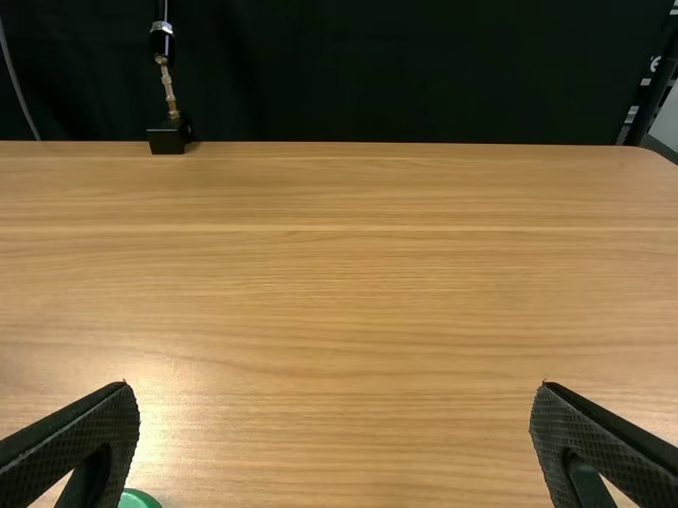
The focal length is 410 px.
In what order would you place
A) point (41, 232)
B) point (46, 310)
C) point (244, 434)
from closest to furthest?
point (244, 434)
point (46, 310)
point (41, 232)

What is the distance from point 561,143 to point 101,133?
923 mm

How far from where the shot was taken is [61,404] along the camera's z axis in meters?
0.254

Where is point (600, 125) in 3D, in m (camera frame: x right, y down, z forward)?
(0.537, -0.262, 0.816)

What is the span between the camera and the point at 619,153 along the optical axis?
57.9cm

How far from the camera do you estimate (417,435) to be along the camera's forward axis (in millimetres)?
241

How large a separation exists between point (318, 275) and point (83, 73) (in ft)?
2.200

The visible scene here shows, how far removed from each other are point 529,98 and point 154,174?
0.675m

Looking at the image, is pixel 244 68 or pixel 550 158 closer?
pixel 550 158

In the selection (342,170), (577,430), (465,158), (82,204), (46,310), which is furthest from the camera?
(465,158)

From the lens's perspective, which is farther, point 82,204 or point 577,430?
point 82,204

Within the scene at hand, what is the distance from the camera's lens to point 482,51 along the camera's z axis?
28.19 inches

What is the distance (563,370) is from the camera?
27.8 cm

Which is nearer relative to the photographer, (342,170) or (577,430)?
(577,430)

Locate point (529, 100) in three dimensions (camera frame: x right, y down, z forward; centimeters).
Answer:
(37.2, -29.5, 77.1)

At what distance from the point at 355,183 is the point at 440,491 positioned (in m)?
0.354

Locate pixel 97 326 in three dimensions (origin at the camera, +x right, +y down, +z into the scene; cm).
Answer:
(-17.7, 5.3, 30.7)

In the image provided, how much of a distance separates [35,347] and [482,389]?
312 millimetres

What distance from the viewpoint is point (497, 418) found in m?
0.249

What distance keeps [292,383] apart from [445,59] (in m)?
0.667

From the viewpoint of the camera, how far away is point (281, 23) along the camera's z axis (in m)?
0.690

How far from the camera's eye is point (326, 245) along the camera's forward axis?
39.5 cm

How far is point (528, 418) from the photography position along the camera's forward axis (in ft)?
0.819
